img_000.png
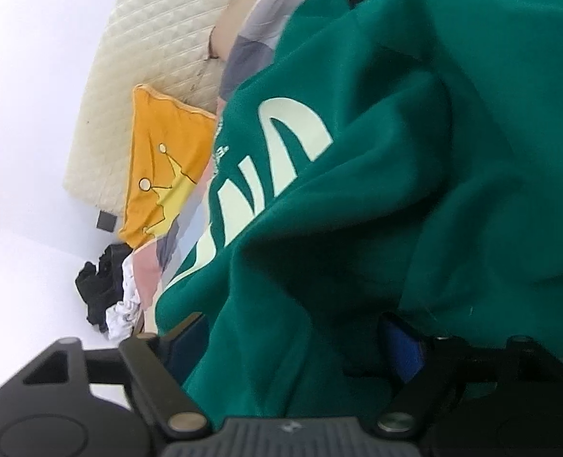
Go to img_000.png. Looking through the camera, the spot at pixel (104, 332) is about 147.7 centimeters away.
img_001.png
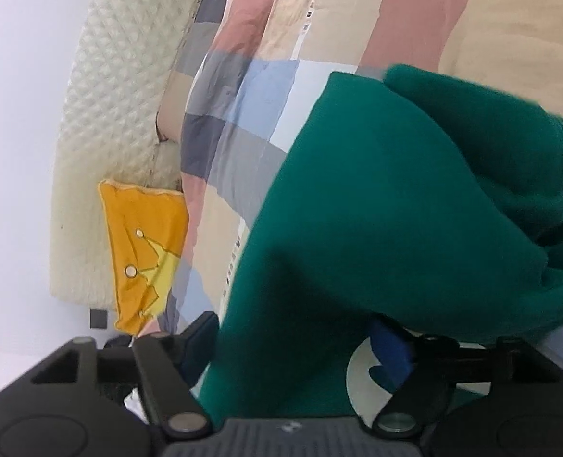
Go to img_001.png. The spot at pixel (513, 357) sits 7.3 centimeters from the camera.
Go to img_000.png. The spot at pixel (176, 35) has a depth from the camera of 99.2 centimeters.
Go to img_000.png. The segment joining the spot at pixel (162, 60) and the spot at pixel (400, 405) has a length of 121.7 centimeters.
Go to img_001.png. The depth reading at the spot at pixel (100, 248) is 128.3 centimeters.
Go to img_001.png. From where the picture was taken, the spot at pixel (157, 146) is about 117.3 centimeters away.
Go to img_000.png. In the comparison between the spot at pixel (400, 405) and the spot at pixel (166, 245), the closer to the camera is the spot at pixel (400, 405).
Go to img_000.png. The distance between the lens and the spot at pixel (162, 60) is 104.3 centimeters.
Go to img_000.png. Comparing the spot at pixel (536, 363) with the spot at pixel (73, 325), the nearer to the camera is the spot at pixel (536, 363).
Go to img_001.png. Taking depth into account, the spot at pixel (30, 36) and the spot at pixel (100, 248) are 86.6 centimeters apart.
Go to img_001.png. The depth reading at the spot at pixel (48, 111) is 104.4 centimeters.
